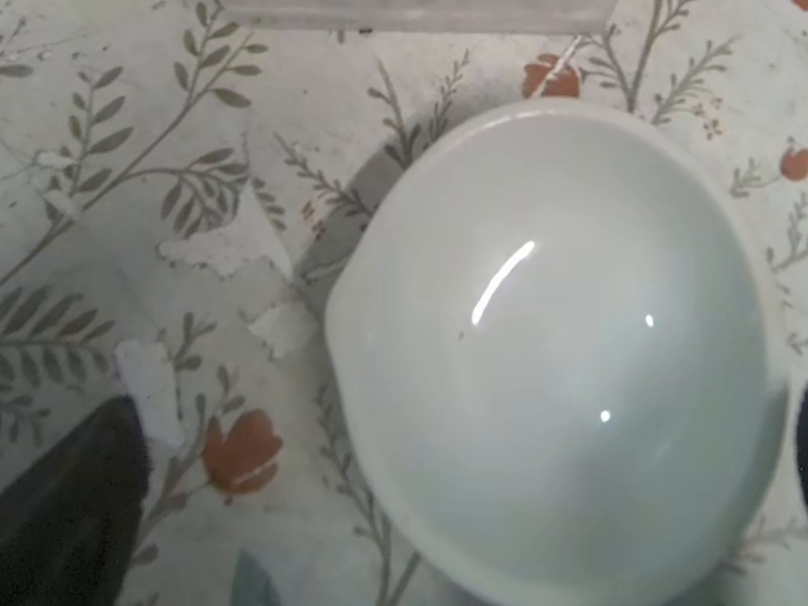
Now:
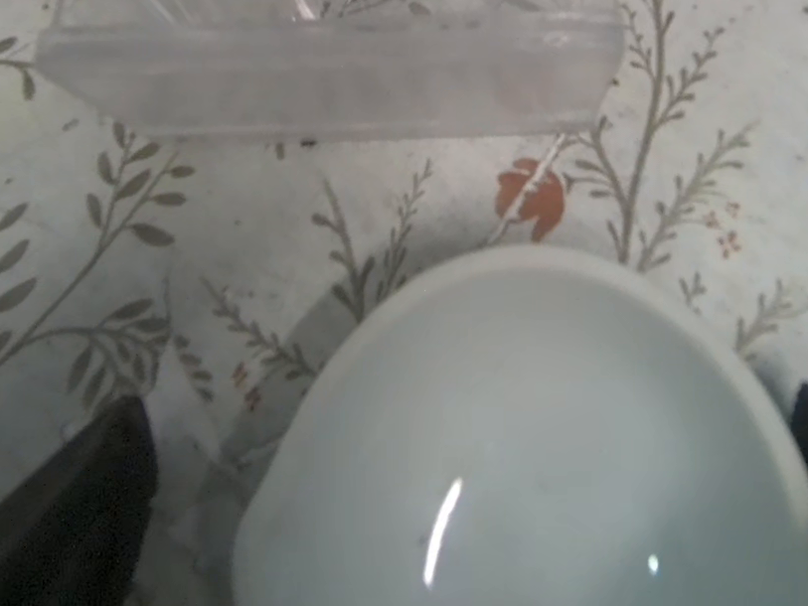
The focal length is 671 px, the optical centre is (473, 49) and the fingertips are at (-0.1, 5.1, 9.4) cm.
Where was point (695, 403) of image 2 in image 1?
[688, 232]
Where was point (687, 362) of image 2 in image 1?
[685, 194]
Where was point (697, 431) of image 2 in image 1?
[688, 254]
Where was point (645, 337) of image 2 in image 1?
[651, 173]
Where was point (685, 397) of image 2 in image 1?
[680, 226]
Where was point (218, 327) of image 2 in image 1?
[289, 173]
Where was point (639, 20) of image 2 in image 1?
out of view
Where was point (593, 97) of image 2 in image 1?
[608, 2]
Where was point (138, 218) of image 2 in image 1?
[219, 83]
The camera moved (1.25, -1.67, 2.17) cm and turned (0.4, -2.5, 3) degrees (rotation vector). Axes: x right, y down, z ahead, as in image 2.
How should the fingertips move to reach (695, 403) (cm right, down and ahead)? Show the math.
In image 1: (688, 232)
Lens distortion: small
With the camera's turn undone = (688, 232) rotated by (-0.4, 2.5, -3) degrees = (731, 227)
Parallax in y = 227 - 403 = -176 px
Pixels from centre = 227 - 49 = 178 px
Depth = (focal length * move down - pixels from centre * move ahead) / parallax = (671 * (-1.67) - 178 * 2.17) / (-176) = (-1120.57 - 386.26) / (-176) = -1506.83 / (-176) = 8.6 cm
Right of the camera: about 2.8 cm
Down from the camera: about 4.2 cm
From the fingertips = (right, down, depth) - fingertips = (2.8, 4.2, 8.6) - (-0.1, 5.1, 9.4) = (2.9, -0.9, -0.8) cm
Between the fingers? maybe
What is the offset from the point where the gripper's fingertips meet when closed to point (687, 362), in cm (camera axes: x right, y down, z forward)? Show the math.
In image 1: (685, 194)
Lens distortion: small
With the camera's turn undone = (685, 194) rotated by (-0.4, 2.5, -3) degrees = (726, 189)
Parallax in y = 189 - 362 = -173 px
Pixels from centre = 189 - 49 = 140 px
Depth = (focal length * move down - pixels from centre * move ahead) / parallax = (671 * (-1.67) - 140 * 2.17) / (-173) = (-1120.57 - 303.8) / (-173) = -1424.37 / (-173) = 8.2 cm
Right of the camera: about 2.6 cm
Down from the camera: about 3.6 cm
From the fingertips = (right, down, depth) - fingertips = (2.6, 3.6, 8.2) - (-0.1, 5.1, 9.4) = (2.7, -1.5, -1.2) cm
Between the fingers? no
